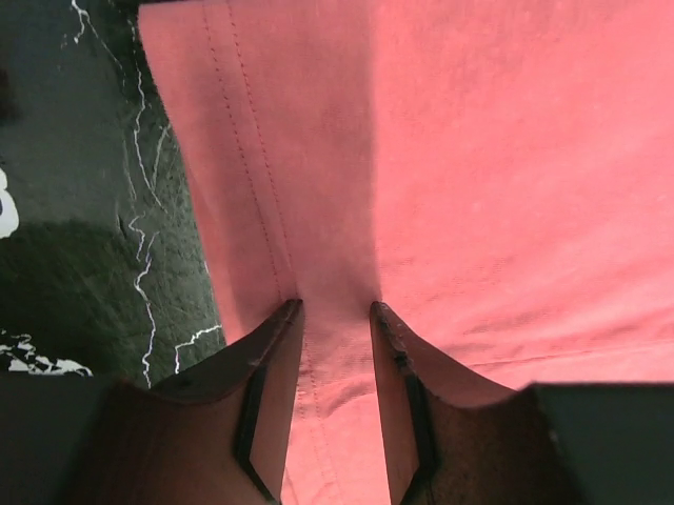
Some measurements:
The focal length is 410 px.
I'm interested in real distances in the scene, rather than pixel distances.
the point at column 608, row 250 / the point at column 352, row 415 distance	0.121 metres
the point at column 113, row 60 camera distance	0.112 metres
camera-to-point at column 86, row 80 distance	0.114 metres
